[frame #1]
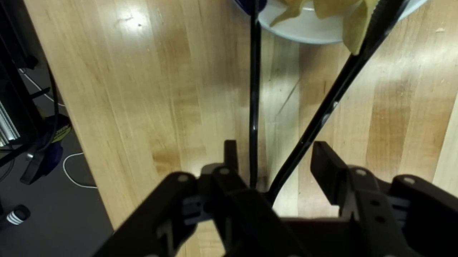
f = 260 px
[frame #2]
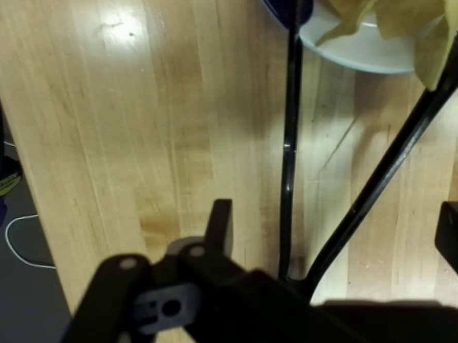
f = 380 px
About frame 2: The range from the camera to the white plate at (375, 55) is 15.1 cm.
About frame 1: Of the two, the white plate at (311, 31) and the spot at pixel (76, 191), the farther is the spot at pixel (76, 191).
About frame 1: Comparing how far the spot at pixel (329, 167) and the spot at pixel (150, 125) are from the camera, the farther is the spot at pixel (150, 125).
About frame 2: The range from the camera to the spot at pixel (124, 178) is 23.4 cm.
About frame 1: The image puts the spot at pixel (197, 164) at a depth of 23.8 cm.
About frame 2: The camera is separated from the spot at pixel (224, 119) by 20.4 cm.
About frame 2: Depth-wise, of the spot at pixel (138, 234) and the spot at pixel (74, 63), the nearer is the spot at pixel (74, 63).
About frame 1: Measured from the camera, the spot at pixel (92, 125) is 23.5 cm away.
